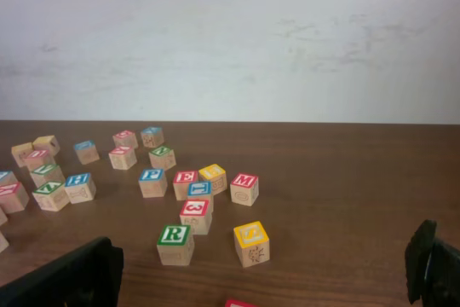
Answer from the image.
<question>Exercise: find the lateral displacement from the fingertips to the red-lettered block at (x=8, y=195). Measure in cm. Format: JSON Positive means right.</question>
<answer>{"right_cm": -34}</answer>
<question>What's the distance from the claw tips to the yellow block at (x=250, y=234) in cm? Format: JSON</question>
<answer>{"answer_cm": 20}</answer>
